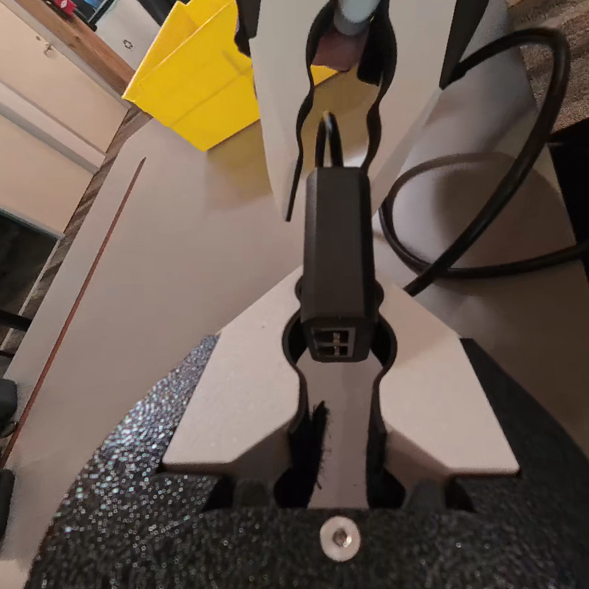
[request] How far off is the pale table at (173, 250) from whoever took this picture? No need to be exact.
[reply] 16 inches
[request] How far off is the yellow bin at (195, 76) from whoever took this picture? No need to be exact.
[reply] 15 inches
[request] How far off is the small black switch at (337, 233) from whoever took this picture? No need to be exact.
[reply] 4 inches
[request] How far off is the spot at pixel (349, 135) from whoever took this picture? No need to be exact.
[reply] 12 inches
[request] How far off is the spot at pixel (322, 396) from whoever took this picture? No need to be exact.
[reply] 8 inches
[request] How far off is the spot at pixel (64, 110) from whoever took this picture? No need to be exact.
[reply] 167 inches
